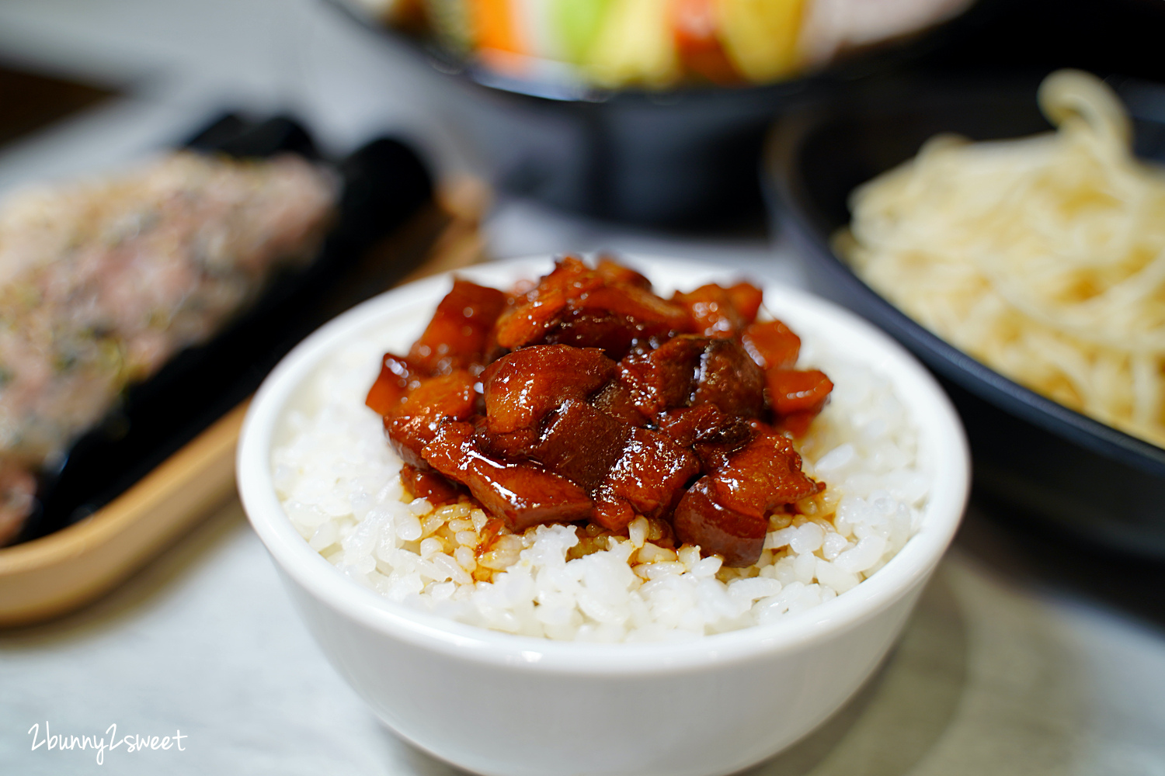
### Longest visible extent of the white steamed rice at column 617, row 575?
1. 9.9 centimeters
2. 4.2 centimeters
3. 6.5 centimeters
1.

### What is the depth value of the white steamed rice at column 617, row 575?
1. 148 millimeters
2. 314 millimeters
1.

